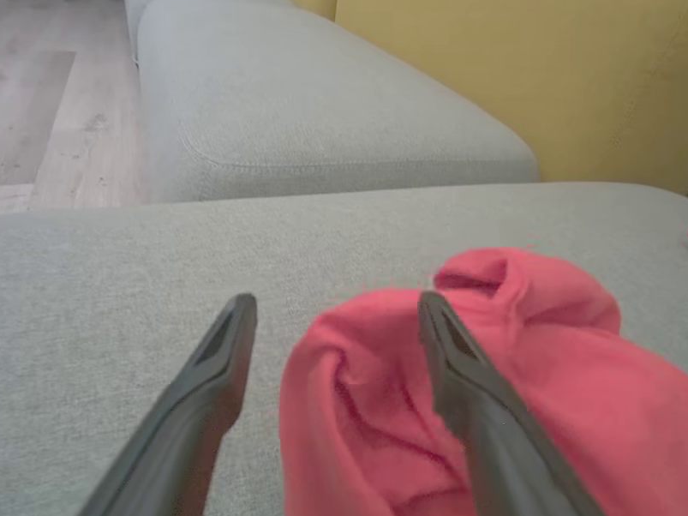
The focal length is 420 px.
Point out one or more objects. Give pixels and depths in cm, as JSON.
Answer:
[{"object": "garment", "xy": [558, 392], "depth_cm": 11.4}]

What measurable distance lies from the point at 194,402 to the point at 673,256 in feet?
1.364

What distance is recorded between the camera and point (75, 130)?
1196 mm

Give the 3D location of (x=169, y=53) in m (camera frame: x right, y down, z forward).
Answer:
(-0.316, -0.370, 0.753)

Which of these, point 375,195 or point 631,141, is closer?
point 375,195

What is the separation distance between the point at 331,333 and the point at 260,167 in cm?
39.5

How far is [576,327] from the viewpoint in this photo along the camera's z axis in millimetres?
138

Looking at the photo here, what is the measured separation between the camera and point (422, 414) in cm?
11.3

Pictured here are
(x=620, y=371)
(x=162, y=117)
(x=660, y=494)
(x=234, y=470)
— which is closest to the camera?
(x=660, y=494)

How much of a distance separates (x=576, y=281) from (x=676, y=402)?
0.152 feet

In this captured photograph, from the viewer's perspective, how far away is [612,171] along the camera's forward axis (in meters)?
0.649

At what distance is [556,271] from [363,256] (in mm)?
153

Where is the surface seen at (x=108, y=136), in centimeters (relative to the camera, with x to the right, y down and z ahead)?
(-68.7, -35.5, 120.4)

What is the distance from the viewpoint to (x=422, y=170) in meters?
0.558

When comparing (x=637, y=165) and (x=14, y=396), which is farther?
(x=637, y=165)

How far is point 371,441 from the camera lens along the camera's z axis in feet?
0.365

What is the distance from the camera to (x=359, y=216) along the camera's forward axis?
33.1cm

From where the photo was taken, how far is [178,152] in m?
0.504
